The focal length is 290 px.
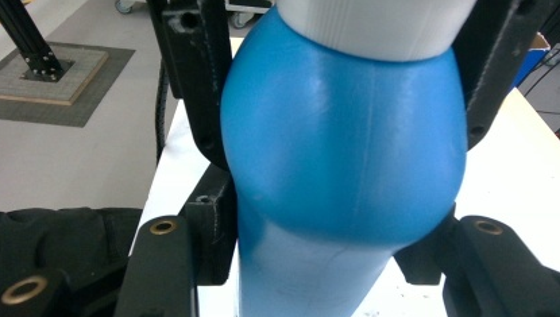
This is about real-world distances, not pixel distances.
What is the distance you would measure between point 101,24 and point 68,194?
124.3 cm

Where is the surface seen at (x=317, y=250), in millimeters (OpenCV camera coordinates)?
(7, 18, 57)

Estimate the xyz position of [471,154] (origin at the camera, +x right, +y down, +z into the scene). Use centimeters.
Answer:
(26.1, -0.6, 39.7)

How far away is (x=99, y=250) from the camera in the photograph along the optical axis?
38.2cm

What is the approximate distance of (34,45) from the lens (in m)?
1.319

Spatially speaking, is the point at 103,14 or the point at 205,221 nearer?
the point at 205,221

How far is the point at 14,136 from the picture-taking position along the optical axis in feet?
3.923

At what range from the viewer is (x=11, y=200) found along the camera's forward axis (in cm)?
102.1

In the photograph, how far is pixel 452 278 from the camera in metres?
0.068

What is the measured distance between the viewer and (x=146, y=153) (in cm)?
119.6

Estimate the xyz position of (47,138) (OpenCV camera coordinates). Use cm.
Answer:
(-96.4, -8.4, 120.5)

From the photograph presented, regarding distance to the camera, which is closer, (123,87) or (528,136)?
(528,136)

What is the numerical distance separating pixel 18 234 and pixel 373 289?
411 mm

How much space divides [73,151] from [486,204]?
53.45 inches

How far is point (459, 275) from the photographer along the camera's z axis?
0.066 metres

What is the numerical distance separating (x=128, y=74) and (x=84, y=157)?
54.5 centimetres

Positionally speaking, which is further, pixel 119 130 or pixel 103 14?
pixel 103 14

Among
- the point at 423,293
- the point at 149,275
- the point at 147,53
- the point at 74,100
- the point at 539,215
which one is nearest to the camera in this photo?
the point at 149,275

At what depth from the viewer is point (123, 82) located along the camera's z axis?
1456 mm

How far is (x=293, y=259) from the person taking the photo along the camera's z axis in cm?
6.3

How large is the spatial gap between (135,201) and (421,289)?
102.1 cm

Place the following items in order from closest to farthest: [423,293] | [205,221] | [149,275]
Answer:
[149,275]
[205,221]
[423,293]
